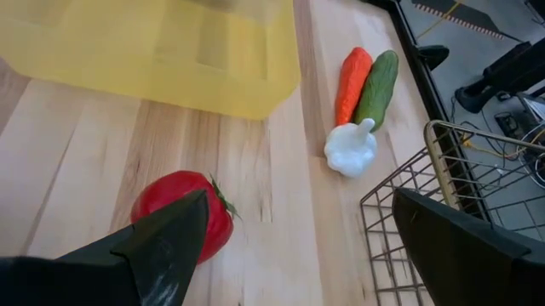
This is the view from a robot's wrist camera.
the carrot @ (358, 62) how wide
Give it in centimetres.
3.2 cm.
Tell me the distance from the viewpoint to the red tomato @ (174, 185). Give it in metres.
0.190 m.
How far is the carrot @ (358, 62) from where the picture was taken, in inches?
15.0 in.
